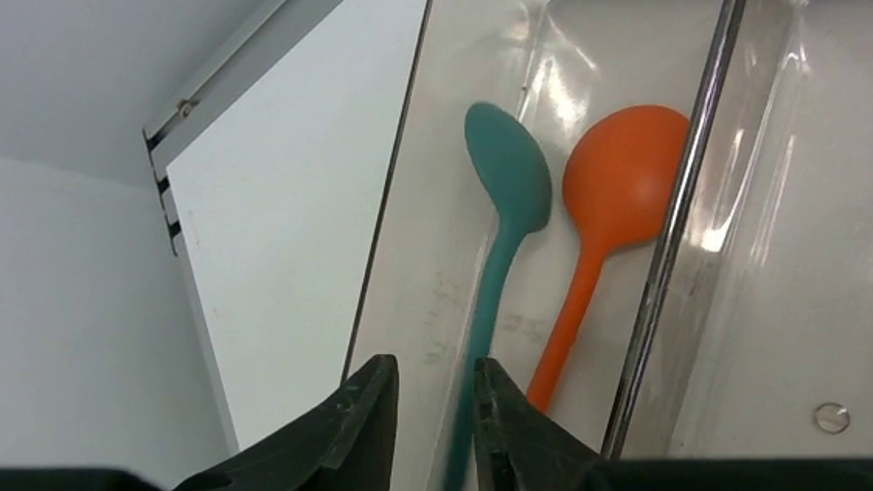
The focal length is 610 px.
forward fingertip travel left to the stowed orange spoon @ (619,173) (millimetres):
64
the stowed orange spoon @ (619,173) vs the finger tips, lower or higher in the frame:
higher
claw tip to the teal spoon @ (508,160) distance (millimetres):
76
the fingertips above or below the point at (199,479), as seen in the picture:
above
